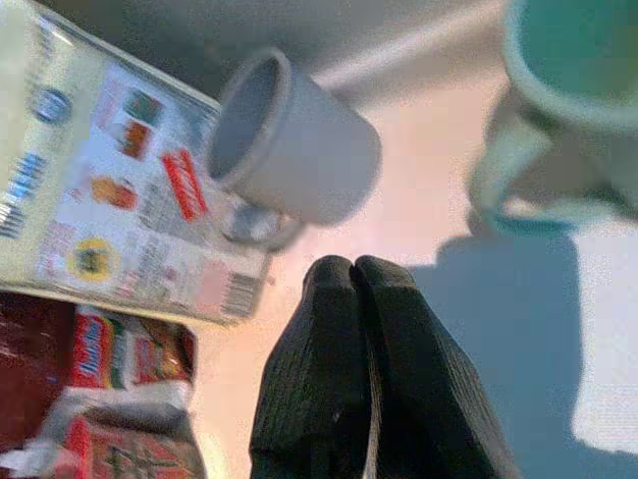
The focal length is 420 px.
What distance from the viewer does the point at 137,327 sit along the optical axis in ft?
1.099

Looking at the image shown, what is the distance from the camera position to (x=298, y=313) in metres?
0.077

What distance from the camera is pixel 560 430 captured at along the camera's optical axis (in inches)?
5.67

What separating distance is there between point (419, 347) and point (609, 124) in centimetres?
6.4

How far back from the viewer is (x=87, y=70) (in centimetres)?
21.9

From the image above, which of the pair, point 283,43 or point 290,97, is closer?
point 290,97

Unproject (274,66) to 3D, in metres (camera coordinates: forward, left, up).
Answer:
(0.235, 0.025, 0.098)

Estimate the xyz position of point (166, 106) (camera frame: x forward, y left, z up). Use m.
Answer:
(0.248, 0.092, 0.080)

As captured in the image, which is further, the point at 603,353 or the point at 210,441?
the point at 210,441

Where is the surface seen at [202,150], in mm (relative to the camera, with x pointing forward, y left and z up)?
(265, 75, 57)

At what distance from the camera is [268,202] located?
249mm

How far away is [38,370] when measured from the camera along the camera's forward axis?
0.279 m

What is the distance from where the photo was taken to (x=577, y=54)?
126 millimetres

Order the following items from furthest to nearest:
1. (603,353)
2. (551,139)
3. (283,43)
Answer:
(283,43)
(603,353)
(551,139)

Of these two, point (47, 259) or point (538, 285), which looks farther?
point (47, 259)

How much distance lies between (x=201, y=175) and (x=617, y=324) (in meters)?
0.229

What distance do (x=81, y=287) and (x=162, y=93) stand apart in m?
0.123

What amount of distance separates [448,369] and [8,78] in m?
0.257

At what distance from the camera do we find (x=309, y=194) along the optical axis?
9.57 inches

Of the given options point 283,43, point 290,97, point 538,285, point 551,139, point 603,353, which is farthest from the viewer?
point 283,43

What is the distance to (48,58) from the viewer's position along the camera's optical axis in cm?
21.1

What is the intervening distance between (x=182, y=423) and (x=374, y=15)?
1.059 ft

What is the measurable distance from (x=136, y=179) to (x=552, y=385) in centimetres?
23.1
